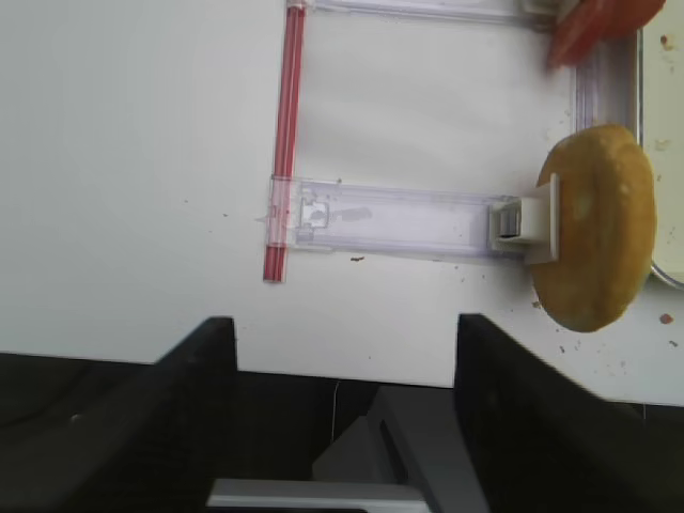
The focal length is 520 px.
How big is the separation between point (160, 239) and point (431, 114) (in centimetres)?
16.3

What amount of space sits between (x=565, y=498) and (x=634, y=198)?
0.155 meters

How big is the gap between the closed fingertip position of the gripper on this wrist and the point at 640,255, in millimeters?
130

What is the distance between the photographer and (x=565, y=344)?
284 millimetres

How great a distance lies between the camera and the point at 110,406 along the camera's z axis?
0.079m

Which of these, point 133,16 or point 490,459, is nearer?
point 490,459

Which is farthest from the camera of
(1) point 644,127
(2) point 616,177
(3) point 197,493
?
(1) point 644,127

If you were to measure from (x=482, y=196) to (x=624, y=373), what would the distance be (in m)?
0.121

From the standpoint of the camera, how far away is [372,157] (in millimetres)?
290

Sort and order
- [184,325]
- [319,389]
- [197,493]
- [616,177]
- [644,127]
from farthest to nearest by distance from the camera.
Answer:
[319,389], [644,127], [184,325], [616,177], [197,493]

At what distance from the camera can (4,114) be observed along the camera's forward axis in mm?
285

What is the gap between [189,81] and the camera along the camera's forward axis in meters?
0.291

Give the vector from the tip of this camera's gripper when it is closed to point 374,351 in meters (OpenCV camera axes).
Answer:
(0.016, 0.036, 0.158)

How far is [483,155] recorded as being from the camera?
0.292m

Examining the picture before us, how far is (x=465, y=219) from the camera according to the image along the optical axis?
288 millimetres

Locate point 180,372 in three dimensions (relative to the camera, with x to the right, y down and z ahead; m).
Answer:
(-0.028, 0.024, 0.090)

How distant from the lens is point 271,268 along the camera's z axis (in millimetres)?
281

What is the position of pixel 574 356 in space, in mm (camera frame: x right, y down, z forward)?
(124, 67, 284)

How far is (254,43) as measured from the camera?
0.967 feet

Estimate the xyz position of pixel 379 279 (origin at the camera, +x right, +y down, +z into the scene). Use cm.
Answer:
(2.0, 2.6, 28.3)

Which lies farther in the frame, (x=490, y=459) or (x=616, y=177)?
(x=616, y=177)

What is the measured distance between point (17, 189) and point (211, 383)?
23.8cm

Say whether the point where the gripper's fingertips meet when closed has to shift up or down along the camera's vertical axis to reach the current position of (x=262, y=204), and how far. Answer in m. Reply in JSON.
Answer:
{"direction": "up", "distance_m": 0.043}

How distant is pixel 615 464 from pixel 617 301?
15.7 centimetres

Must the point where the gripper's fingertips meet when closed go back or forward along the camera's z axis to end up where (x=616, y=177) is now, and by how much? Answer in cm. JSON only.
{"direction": "forward", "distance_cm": 7.9}

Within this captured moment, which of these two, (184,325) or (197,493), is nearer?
(197,493)

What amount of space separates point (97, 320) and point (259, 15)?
188 millimetres
